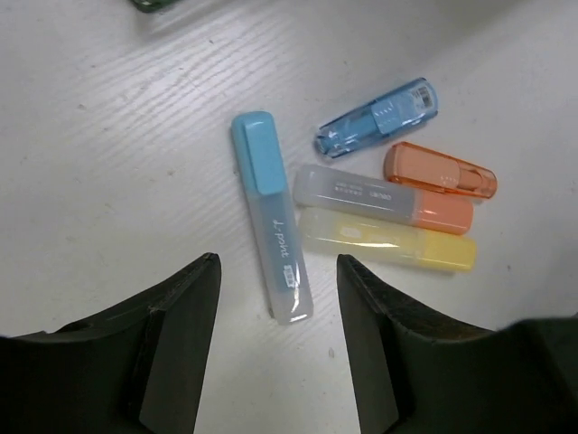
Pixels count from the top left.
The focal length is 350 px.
**Question:** Figure out the length of the slim translucent blue-capped plastic highlighter seen at (256, 139).
A. 25.5 centimeters
B. 2.5 centimeters
C. 11.7 centimeters
D. 5.4 centimeters
**Answer:** C. 11.7 centimeters

**Question:** From this photo, how wide is the slim translucent blue-capped plastic highlighter seen at (256, 139)?
**Answer:** 2.3 centimeters

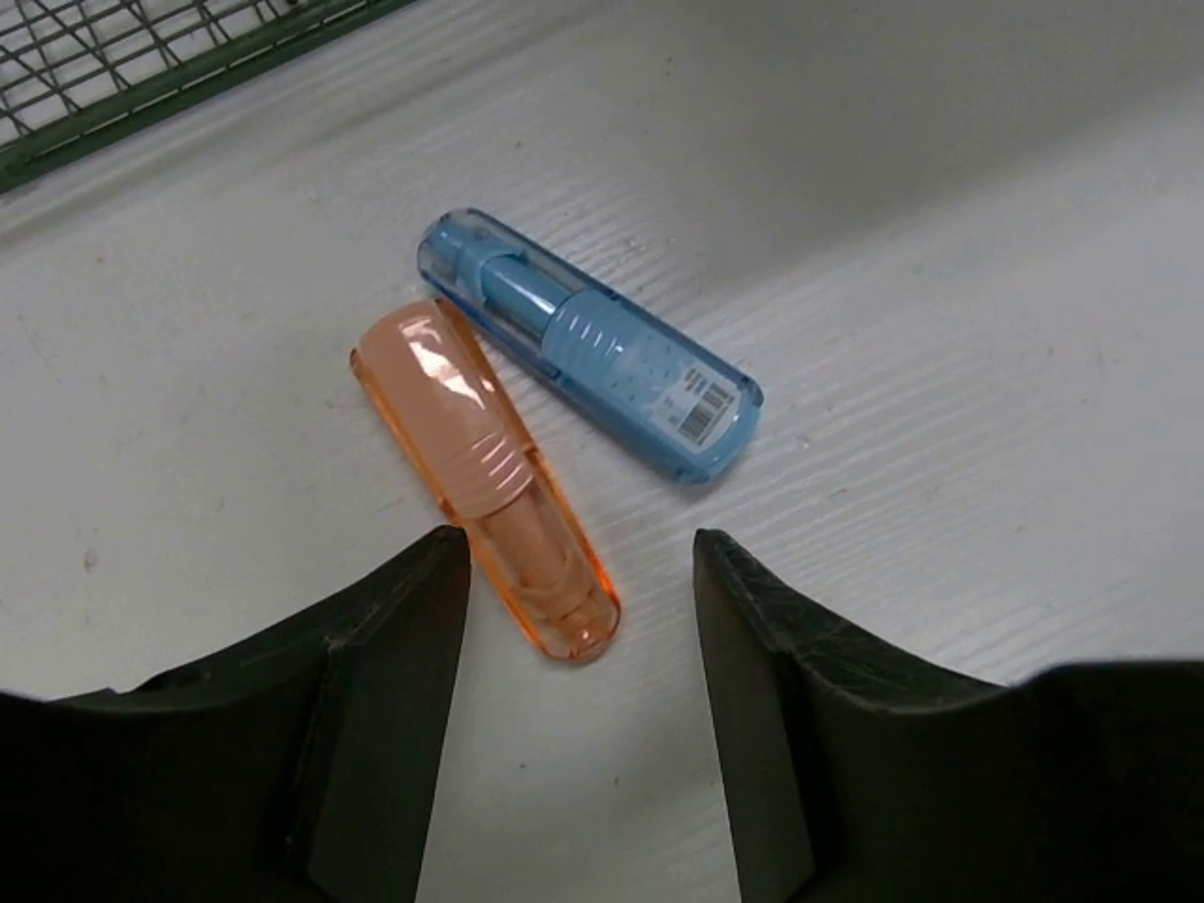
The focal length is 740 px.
**Question:** Figure out the length of the blue highlighter seen at (674, 403).
A. 12.7 centimeters
B. 8.5 centimeters
**Answer:** B. 8.5 centimeters

**Question:** From this photo, how wide is the blue highlighter seen at (674, 403)?
A. 1.2 centimeters
B. 2.5 centimeters
**Answer:** B. 2.5 centimeters

